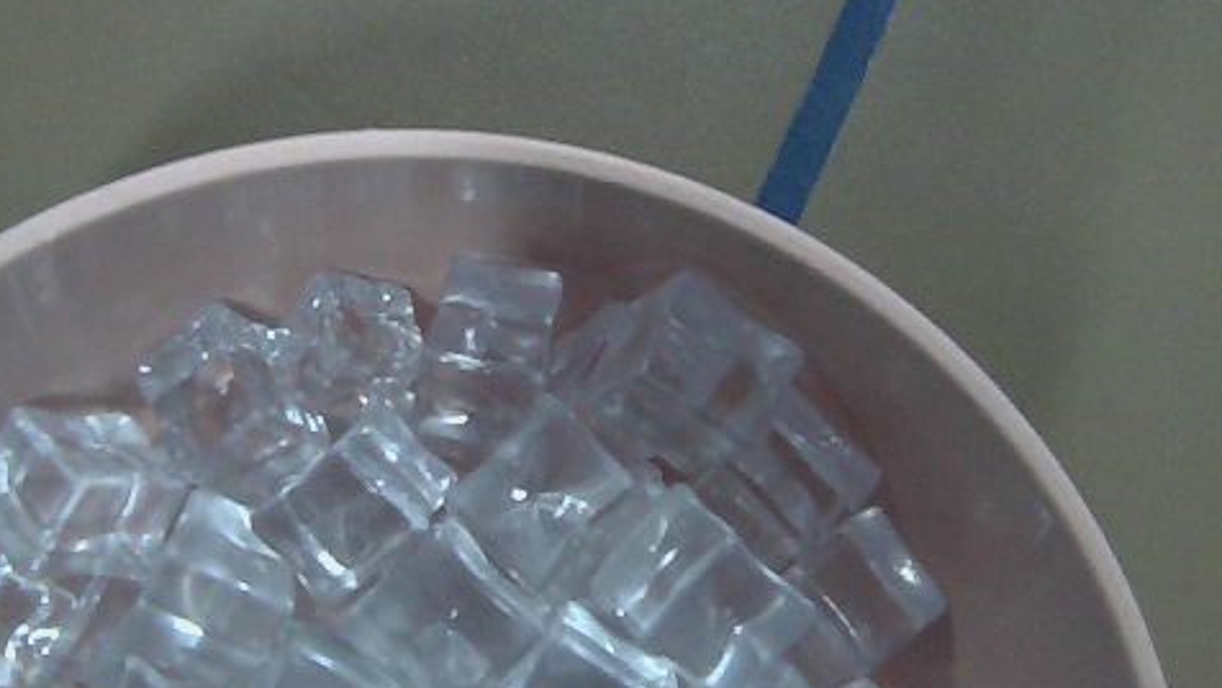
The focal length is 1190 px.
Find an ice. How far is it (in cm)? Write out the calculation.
Pixel: (73, 494)
Opposite edges: (71, 576), (76, 415)
Apparent size = √((76 − 71)² + (576 − 415)²) = 161 px
Real size ≈ 2.6 cm
Distance = focal length × real size ÷ apparent size = 1190 × 2.6 ÷ 161 = 19.2 cm
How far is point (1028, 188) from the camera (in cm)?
25.0
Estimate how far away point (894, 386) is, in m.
0.16
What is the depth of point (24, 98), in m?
0.24
